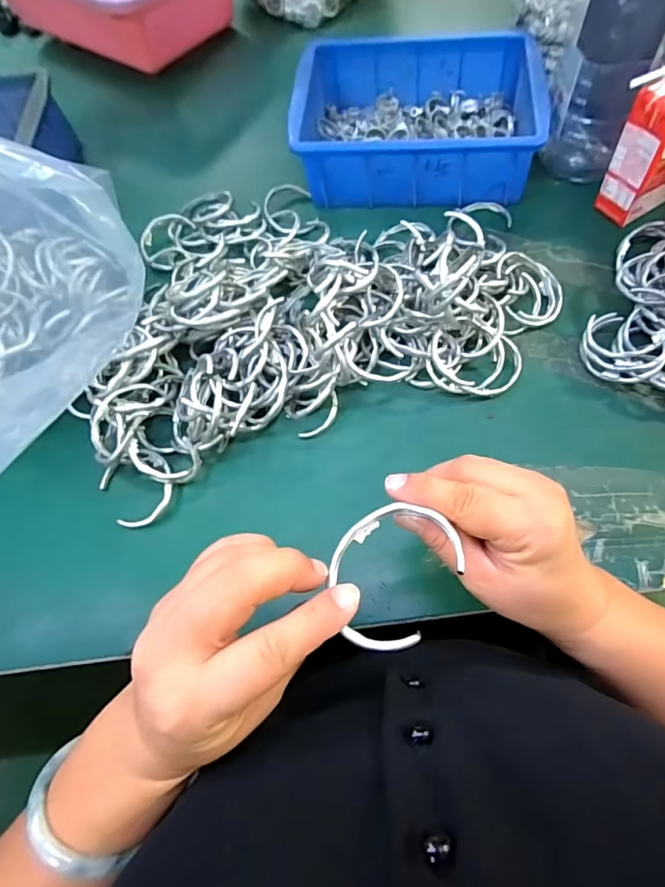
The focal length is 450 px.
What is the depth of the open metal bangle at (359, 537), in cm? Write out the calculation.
Edge pixels: (396, 501), (396, 651)
Physical size ~ 6.8 cm
Size in the image = 651 - 501 = 150 px
Depth = focal length * physical size / size in the image = 450 * 6.8 / 150 = 20.4 cm
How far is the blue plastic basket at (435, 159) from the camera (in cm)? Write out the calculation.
Edge pixels: (287, 126), (550, 118)
Physical size ~ 27.7 cm
Size in the image = sqrt((550 - 287)**2 + (126 - 118)**2) = 263 px
Depth = focal length * physical size / size in the image = 450 * 27.7 / 263 = 47.4 cm
